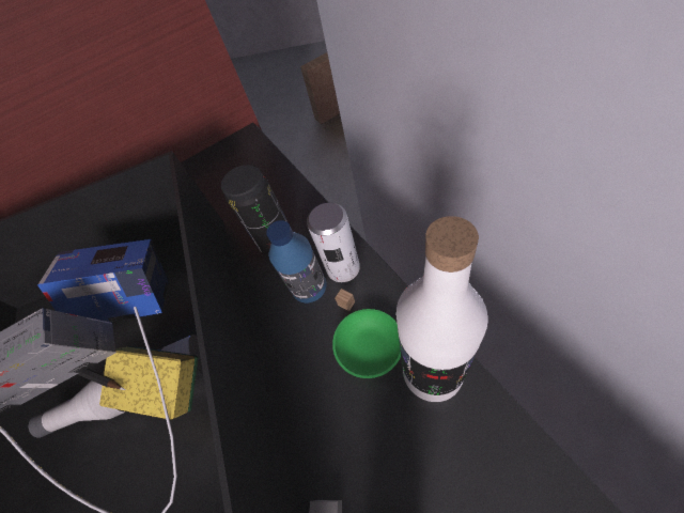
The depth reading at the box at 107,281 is 0.44m.
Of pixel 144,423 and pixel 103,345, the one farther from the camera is pixel 144,423.
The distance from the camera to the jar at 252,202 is 0.49m.
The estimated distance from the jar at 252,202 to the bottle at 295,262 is 0.11m.
